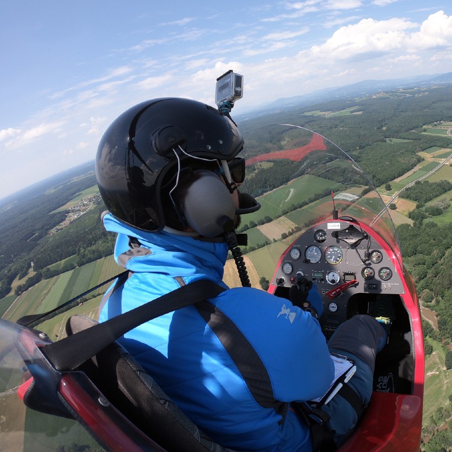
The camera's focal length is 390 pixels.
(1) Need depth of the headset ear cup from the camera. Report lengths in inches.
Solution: Approximately 26in.
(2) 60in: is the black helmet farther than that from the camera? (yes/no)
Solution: No.
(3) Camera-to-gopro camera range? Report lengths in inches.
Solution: Approximately 34in.
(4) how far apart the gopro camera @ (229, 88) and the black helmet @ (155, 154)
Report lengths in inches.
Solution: Approximately 12in.
